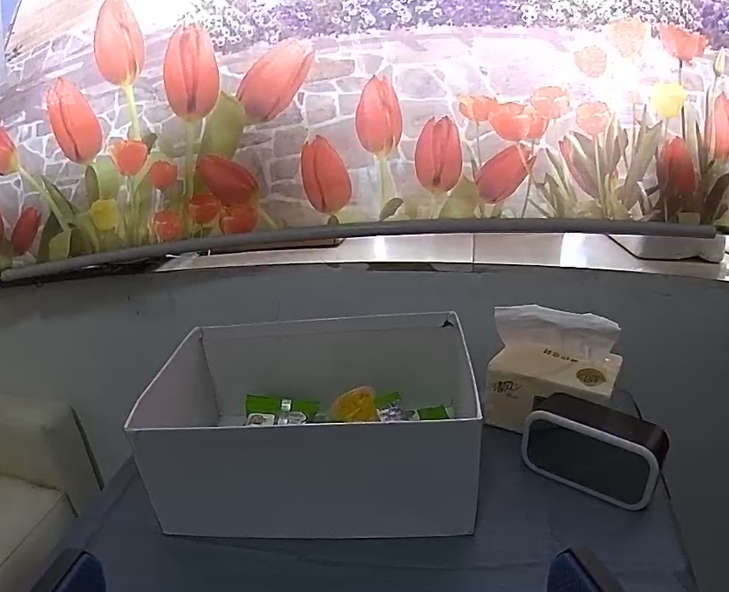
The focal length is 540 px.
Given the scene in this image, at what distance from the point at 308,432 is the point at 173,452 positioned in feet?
0.38

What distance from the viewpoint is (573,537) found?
0.40m

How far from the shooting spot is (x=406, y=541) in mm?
416

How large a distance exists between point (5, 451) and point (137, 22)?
87.2 cm

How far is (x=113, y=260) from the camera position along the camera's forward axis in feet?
2.45

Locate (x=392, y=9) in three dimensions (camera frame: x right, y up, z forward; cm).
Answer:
(4.0, 35.3, 58.8)

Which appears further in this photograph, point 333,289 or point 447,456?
point 333,289

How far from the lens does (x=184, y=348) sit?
0.54 metres

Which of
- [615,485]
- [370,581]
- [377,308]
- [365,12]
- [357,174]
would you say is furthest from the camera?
[377,308]

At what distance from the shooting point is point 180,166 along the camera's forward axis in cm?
69.4

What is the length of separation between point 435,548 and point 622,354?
43.2cm

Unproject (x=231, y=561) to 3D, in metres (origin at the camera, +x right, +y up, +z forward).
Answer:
(-0.112, -0.222, 0.403)

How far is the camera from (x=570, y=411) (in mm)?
462

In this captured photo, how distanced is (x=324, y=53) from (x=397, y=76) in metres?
0.09

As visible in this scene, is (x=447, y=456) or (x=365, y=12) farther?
(x=365, y=12)

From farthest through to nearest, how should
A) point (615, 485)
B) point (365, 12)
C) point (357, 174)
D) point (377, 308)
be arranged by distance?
point (377, 308) > point (357, 174) > point (365, 12) > point (615, 485)

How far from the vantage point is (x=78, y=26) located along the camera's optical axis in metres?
0.62

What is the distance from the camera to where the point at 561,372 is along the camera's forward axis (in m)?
0.51

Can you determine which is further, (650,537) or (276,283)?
(276,283)

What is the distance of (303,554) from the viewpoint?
1.343 feet

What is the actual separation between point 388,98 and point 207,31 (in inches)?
9.77

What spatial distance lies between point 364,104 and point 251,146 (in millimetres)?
156

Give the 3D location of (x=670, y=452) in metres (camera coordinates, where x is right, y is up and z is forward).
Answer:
(0.483, -0.220, 0.714)
